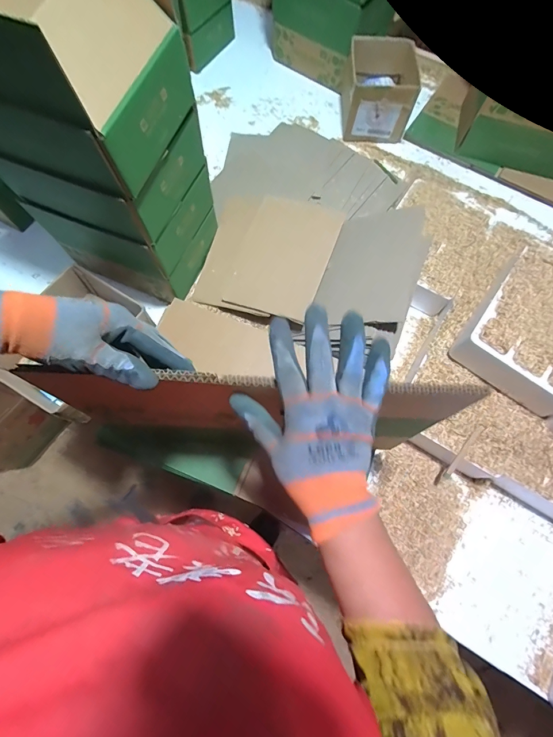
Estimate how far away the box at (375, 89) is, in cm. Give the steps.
Endpoints: (381, 36), (381, 143)
Actual span ≈ 24.9 cm
Span in the image = 143 − 36 = 107 px
Focal length ≈ 340 px
Depth = focal length × actual span / span in the image = 340 × 24.9 / 107 = 79.1 cm
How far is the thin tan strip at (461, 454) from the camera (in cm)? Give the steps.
Endpoints: (482, 425), (444, 477)
Actual span ≈ 10.2 cm
Span in the image = √((482 − 444)² + (477 − 425)²) = 64 px
Depth = focal length × actual span / span in the image = 340 × 10.2 / 64 = 54.2 cm
